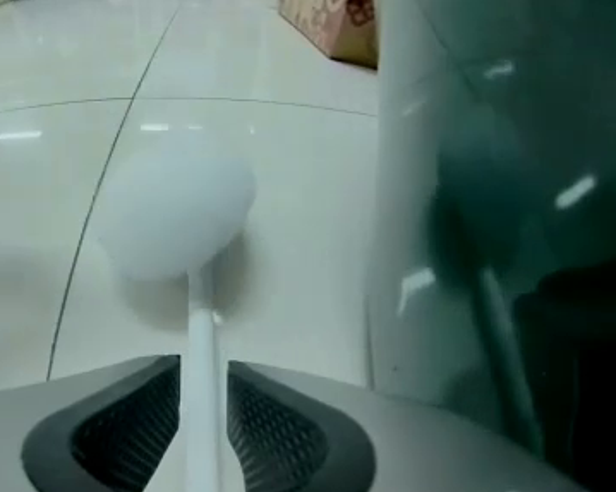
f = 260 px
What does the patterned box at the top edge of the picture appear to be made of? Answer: The box appears to be made of cardboard.
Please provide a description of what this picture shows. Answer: A gripper with dark textured fingers holds a white stick with a rounded white head above a glossy tiled floor, beside a dark reflective surface.
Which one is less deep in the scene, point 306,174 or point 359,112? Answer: Point 306,174
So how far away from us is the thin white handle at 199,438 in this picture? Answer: 12.3 cm
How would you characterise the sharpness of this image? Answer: Soft and somewhat blurry.
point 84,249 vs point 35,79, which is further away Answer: Point 35,79
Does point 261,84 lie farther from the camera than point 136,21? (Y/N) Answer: N
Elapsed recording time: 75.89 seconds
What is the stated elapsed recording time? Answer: 75.89 seconds
